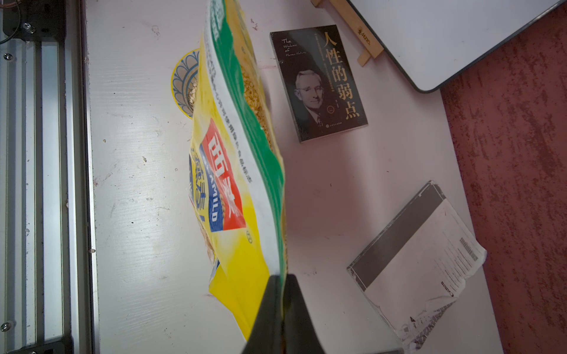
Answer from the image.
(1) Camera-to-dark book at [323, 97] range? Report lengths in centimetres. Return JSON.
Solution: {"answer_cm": 38.6}
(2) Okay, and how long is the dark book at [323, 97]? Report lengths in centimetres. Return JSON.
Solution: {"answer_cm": 20.7}
